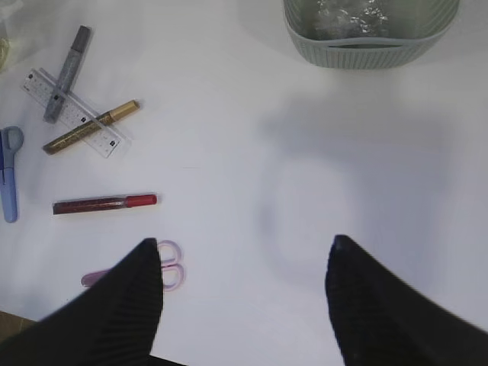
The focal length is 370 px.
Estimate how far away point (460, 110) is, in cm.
38.2
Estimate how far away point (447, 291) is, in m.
0.36
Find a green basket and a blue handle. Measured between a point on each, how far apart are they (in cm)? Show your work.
Green basket: at (419, 22), depth ≈ 38.5 cm
Blue handle: at (8, 188), depth ≈ 47.6 cm
Difference in the image plane ≈ 50.8 cm
Depth difference = 47.6 − 38.5 = 9.1 cm
Total distance = √(difference in the image plane² + depth difference²) = √(50.8² + 9.1²) = 51.6 cm
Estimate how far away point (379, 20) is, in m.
0.40
